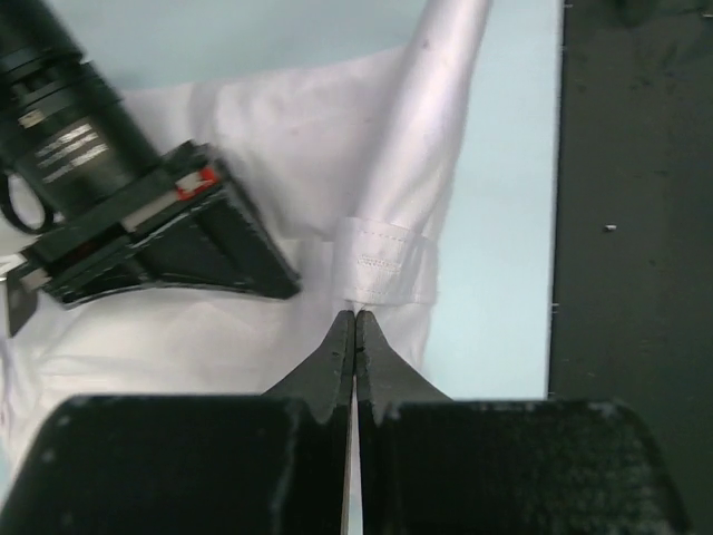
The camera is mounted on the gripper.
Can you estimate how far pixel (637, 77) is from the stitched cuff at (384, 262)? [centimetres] roughly 20.5 cm
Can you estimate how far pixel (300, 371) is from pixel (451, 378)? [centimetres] roughly 19.6 cm
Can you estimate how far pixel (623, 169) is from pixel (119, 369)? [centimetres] roughly 33.2 cm
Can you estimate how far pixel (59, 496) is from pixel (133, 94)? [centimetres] roughly 28.2 cm
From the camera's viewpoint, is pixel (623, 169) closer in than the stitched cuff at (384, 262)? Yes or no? no
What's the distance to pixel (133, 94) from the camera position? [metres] roughly 0.259 m
